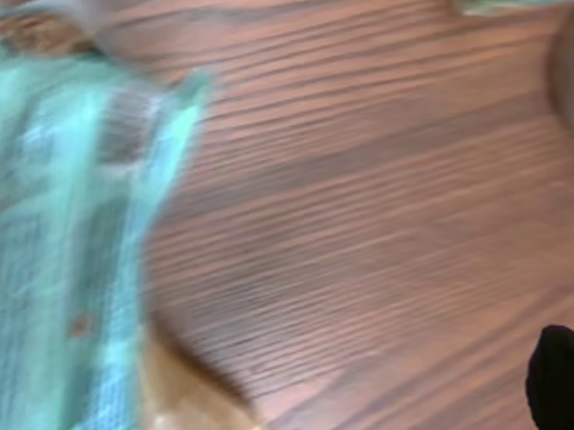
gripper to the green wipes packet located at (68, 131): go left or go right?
left
